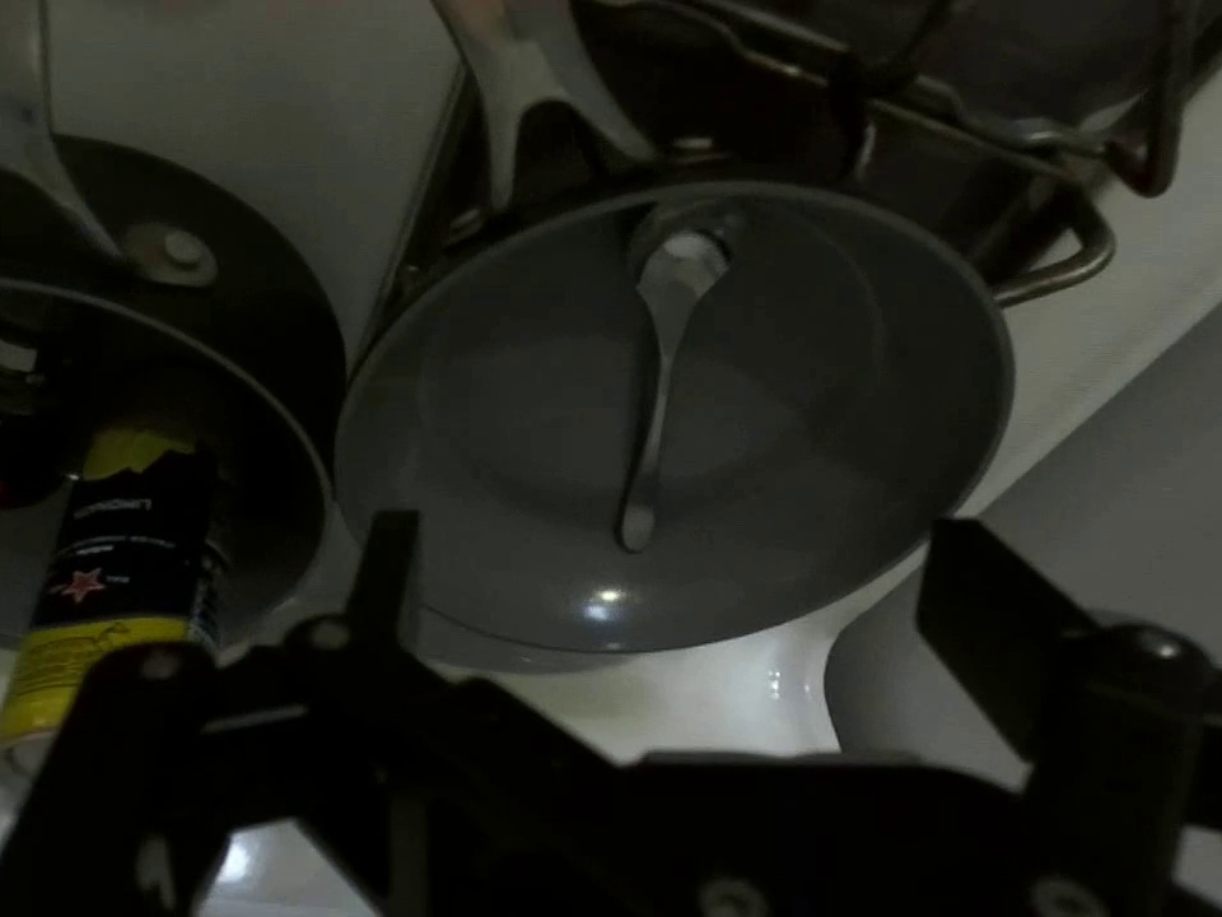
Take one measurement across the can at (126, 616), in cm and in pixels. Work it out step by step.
Real size ≈ 5.4 cm
Edge pixels: (42, 588), (218, 647)
Apparent size = √((218 − 42)² + (647 − 588)²) = 186 px
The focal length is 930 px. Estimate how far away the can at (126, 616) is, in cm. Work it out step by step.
Distance from the camera = focal length × real size ÷ apparent size = 930 × 5.4 ÷ 186 = 27.0 cm
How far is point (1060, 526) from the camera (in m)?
0.419
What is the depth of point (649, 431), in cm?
34.3
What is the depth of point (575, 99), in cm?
20.6
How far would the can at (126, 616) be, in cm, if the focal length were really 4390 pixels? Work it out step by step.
Distance from the camera = focal length × real size ÷ apparent size = 4390 × 5.4 ÷ 186 = 127.5 cm
